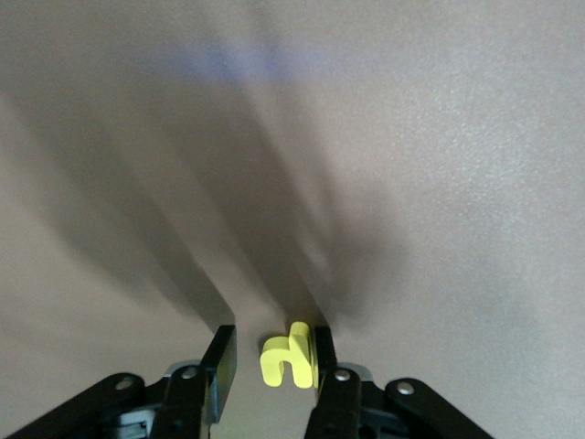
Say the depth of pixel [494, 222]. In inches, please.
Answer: approx. 4.7in
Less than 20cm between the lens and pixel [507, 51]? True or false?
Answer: true
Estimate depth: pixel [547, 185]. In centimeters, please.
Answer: approx. 11.2cm
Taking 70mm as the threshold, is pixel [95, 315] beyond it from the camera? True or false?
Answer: true
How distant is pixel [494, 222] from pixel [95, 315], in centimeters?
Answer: approx. 17.8cm
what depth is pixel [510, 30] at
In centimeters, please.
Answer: approx. 9.5cm
